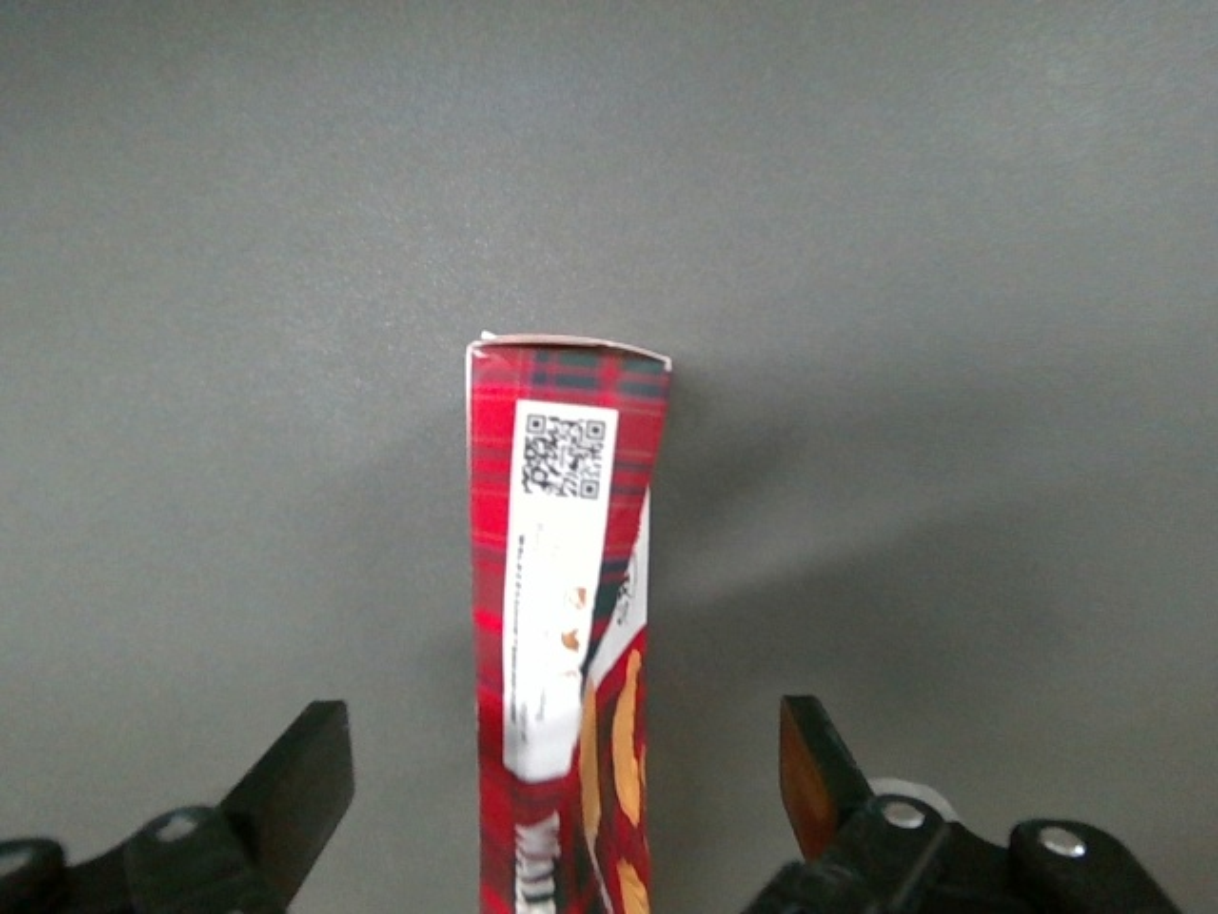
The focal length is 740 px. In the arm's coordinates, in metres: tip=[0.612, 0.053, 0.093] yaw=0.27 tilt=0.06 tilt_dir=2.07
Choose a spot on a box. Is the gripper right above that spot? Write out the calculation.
Box: pixel (569, 629)
Going straight down, the gripper lands at: (559, 703)
Gap right in the picture ≈ 0.003 m
Gap up in the picture ≈ 0.023 m
Picture right, in the arm's axes = (cos(yaw), sin(yaw)) = (cos(0.27), sin(0.27)) = (0.964, 0.267)
Picture up, in the arm's axes = (-sin(yaw), cos(yaw)) = (-0.267, 0.964)
Move = gap right × picture right + gap up × picture up = 0.003 × (0.964, 0.267) + 0.023 × (-0.267, 0.964) = (-0.003, 0.023) m
Goal = tip + move = (0.612, 0.053) + (-0.003, 0.023) = (0.609, 0.076) m
Length of the move = √((-0.003)² + 0.023²) = 0.023 m
Lined up (within 0.02 m)? 0.023 ≥ 0.02, so no
